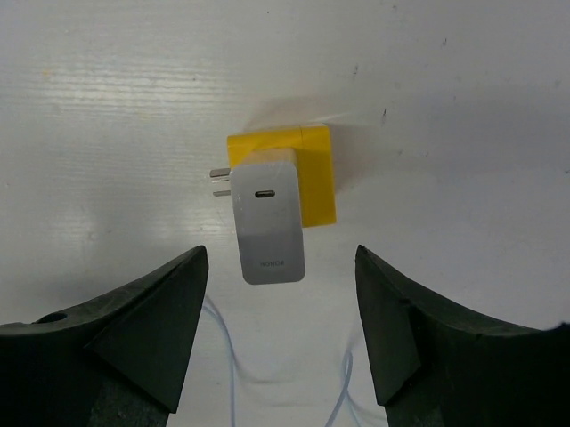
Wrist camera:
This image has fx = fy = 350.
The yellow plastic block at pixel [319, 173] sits 3 in from the gripper's fingertips.
